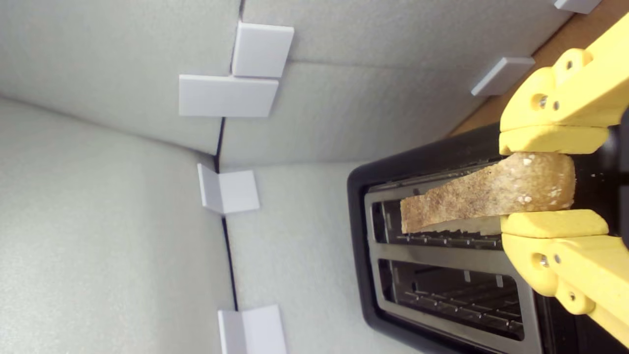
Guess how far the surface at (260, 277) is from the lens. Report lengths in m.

0.513 metres

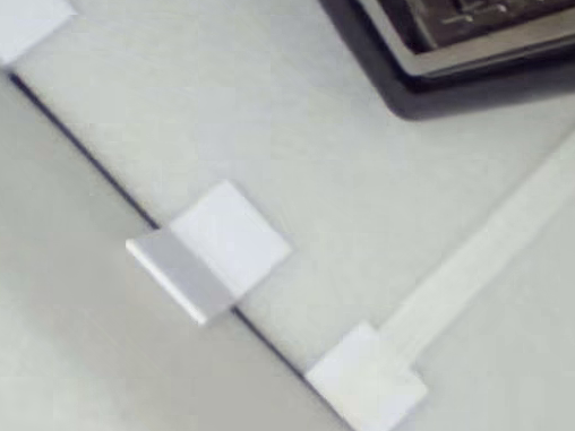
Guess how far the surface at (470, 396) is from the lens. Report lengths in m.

0.590 metres

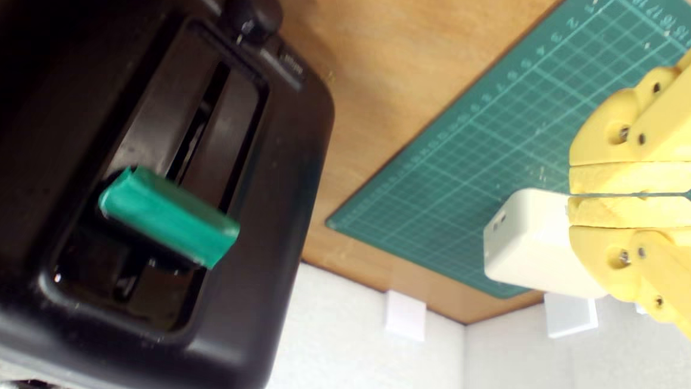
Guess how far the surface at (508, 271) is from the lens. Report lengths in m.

0.502 metres

